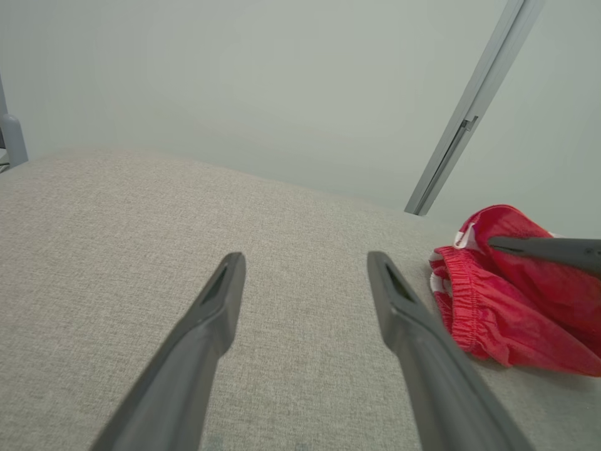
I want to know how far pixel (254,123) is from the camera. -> 68.3 centimeters
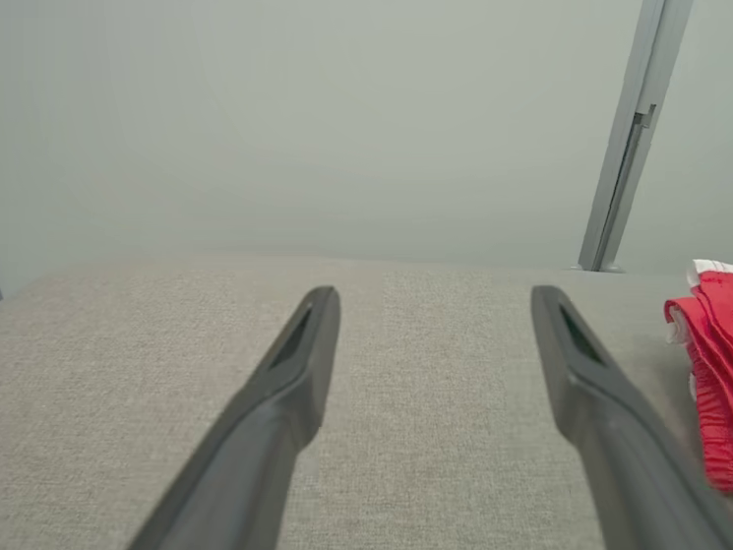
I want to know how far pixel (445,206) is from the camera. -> 73.3 centimeters
